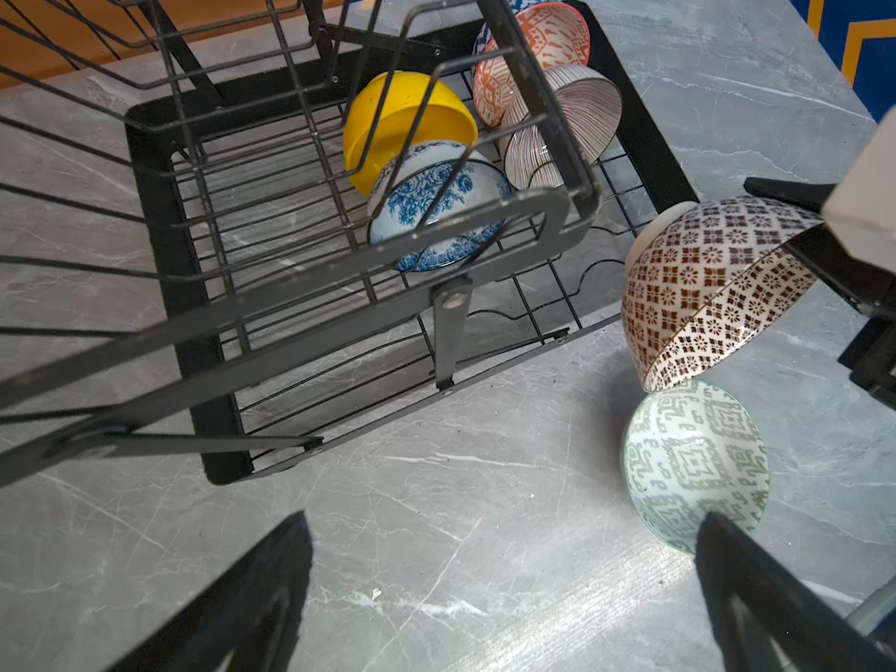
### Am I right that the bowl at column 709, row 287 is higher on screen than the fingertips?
Yes.

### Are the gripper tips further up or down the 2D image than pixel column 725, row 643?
Up.

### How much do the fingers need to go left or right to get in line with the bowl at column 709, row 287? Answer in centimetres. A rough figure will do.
Right: 9 centimetres.

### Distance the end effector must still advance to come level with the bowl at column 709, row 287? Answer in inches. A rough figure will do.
4 inches.

